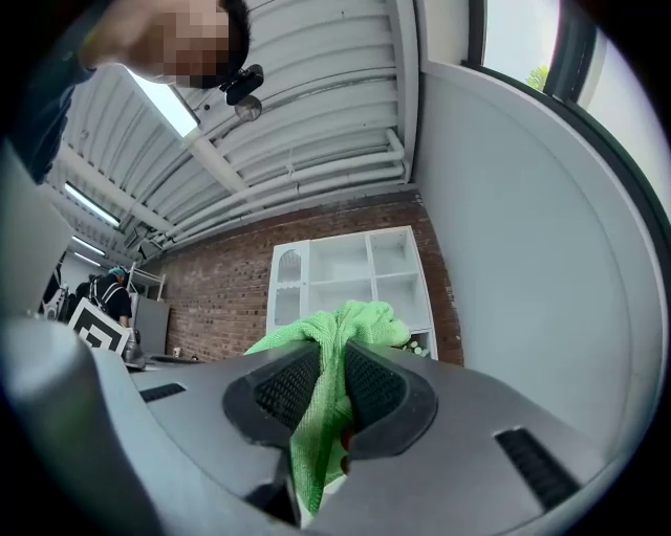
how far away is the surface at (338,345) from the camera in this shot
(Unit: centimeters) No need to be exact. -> 10
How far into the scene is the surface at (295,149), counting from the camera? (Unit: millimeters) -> 1359
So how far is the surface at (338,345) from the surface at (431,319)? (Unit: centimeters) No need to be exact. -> 88
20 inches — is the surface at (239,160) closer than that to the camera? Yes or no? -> No.
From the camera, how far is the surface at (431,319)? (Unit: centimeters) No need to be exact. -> 76
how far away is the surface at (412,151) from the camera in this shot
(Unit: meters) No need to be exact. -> 1.13
